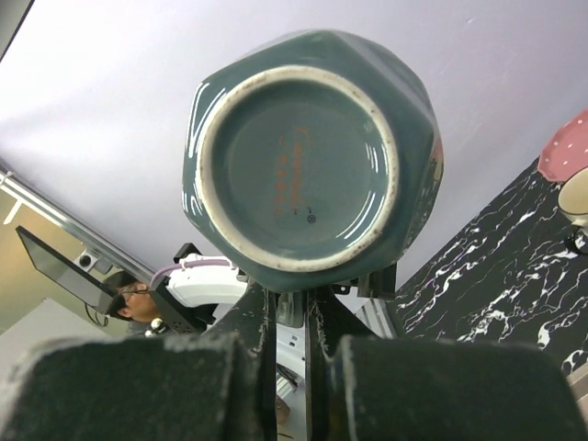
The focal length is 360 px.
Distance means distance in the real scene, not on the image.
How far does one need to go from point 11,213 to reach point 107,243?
8.81 inches

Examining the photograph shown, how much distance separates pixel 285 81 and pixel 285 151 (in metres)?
0.015

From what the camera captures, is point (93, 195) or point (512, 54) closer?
point (512, 54)

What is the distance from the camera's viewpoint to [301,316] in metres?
0.125

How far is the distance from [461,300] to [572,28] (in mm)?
543

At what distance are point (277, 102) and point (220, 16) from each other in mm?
683

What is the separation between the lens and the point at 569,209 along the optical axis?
1.466 ft

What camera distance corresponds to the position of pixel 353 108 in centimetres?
7.9

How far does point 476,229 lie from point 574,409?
2.482ft

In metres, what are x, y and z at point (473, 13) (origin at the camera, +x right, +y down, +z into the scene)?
(0.322, -0.386, 0.651)

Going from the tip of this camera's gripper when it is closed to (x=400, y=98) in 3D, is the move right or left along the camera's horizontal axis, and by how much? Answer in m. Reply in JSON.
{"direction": "right", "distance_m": 0.025}

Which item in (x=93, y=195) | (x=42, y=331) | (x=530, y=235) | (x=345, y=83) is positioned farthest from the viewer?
(x=42, y=331)

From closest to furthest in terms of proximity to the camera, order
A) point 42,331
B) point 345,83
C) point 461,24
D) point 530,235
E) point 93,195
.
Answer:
1. point 345,83
2. point 530,235
3. point 461,24
4. point 93,195
5. point 42,331

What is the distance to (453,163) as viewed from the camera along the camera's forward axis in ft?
2.449

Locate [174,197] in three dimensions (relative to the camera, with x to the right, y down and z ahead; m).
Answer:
(-0.267, -0.057, 0.776)

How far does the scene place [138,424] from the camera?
0.029 m

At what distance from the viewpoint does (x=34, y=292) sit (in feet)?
6.730

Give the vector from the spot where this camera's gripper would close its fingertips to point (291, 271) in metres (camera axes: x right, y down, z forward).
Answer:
(0.000, -0.008, -0.064)

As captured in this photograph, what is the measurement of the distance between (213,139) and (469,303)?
2.044 ft

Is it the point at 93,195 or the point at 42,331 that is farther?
the point at 42,331

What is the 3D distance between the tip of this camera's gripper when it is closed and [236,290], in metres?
0.301

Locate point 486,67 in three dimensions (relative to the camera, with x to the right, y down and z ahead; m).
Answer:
(0.362, -0.301, 0.682)

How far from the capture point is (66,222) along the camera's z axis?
777 mm

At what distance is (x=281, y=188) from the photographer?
0.278 ft

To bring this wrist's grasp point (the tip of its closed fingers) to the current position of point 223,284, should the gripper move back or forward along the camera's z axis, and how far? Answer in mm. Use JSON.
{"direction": "forward", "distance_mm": 290}

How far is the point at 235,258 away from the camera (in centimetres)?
8.8

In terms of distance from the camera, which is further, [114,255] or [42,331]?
[42,331]
